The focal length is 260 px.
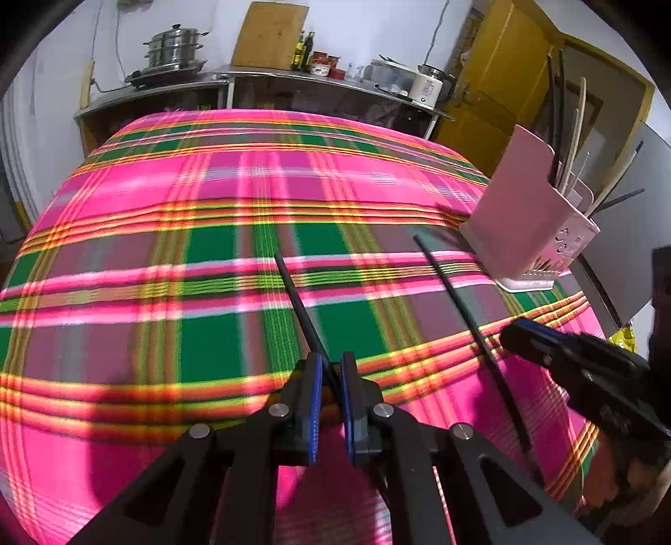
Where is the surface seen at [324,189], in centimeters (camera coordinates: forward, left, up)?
(22.7, 0.8, 9.7)

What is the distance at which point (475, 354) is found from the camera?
15.6cm

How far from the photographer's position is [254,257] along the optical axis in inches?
6.27

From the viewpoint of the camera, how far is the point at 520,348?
128 millimetres

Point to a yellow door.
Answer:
[503, 84]

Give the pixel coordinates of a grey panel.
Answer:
(629, 260)

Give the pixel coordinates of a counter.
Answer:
(278, 72)

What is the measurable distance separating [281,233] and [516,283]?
0.225 metres

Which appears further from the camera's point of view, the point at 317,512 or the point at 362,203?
the point at 362,203

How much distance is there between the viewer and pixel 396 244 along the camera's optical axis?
0.203 m

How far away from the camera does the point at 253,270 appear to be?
0.503ft

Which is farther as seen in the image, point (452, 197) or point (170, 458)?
point (452, 197)

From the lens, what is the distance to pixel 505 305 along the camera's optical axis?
0.640 feet

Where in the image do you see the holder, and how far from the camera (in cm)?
(524, 218), 17.6 cm

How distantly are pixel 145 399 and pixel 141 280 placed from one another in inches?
2.90

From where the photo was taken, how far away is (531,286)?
22.3 centimetres

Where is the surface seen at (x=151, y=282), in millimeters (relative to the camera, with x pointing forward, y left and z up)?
(128, 110, 6)

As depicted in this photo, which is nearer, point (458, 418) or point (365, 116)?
point (458, 418)

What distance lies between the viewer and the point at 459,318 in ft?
0.560

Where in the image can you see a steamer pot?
(172, 46)

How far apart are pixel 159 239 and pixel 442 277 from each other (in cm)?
21.5

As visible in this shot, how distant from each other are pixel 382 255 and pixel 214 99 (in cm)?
110.0
